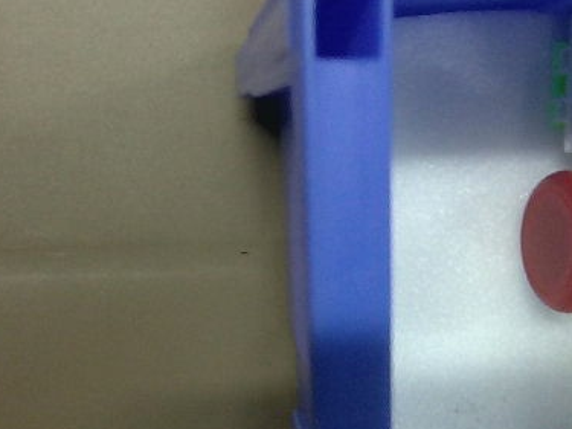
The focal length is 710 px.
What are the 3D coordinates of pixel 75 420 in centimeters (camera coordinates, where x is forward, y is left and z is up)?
(23.7, 7.2, -7.0)

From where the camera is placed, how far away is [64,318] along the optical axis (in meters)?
0.233

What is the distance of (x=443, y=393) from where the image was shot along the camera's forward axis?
23.4 centimetres

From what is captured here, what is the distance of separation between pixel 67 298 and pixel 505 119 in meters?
0.153

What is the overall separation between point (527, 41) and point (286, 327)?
0.121 m

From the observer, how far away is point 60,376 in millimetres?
235

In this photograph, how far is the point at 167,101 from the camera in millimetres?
230

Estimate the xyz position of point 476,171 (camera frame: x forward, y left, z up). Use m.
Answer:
(0.226, -0.061, 0.014)

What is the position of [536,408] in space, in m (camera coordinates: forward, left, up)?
(0.238, -0.087, -0.067)

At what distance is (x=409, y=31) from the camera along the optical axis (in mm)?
220

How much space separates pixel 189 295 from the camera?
237 mm

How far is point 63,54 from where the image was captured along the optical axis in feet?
0.738

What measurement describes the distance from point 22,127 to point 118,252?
0.160 feet

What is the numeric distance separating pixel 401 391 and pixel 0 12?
0.572 feet

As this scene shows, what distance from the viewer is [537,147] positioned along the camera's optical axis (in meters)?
0.226

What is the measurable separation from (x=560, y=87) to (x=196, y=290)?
13.4 cm

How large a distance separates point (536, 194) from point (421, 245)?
39mm

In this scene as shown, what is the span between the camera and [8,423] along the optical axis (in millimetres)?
235
